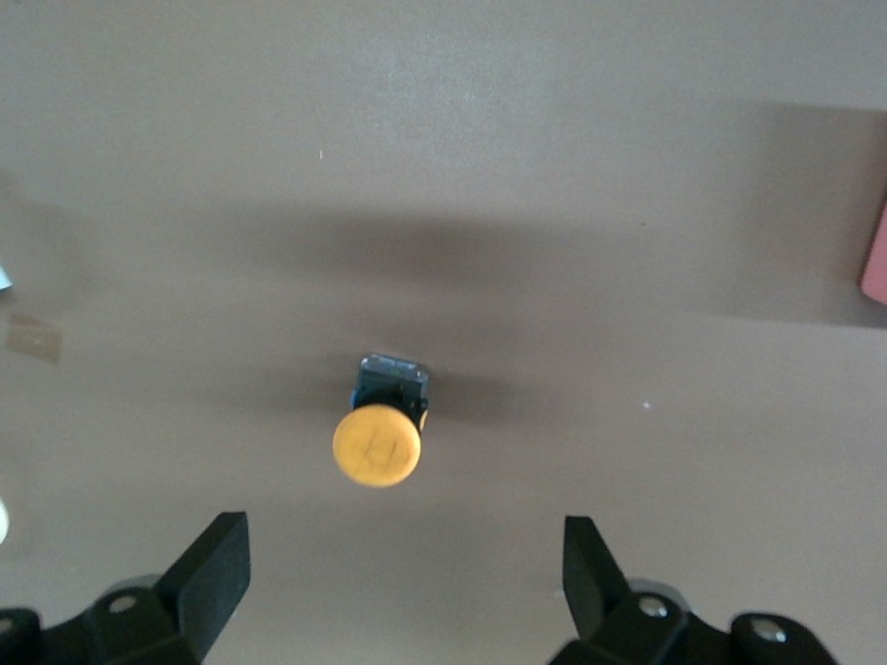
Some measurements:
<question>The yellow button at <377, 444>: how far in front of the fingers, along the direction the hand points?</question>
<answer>7.1 cm</answer>
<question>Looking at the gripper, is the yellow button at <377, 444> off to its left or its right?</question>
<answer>Left</answer>
